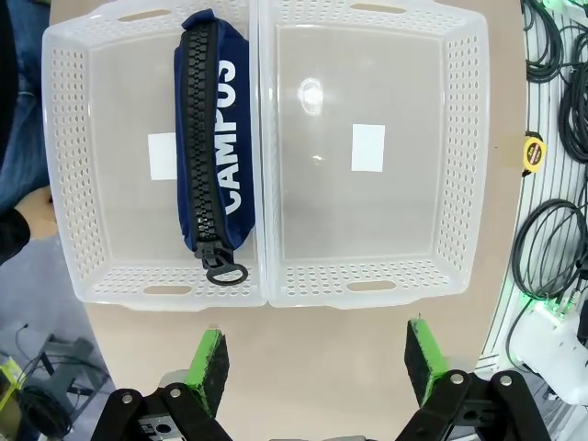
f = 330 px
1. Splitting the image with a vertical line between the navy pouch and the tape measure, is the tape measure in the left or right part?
Right
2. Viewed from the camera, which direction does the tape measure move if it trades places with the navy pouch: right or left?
Left
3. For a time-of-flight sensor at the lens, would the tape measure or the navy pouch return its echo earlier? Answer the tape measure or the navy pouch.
The navy pouch
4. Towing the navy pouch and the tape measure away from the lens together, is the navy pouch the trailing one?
Yes
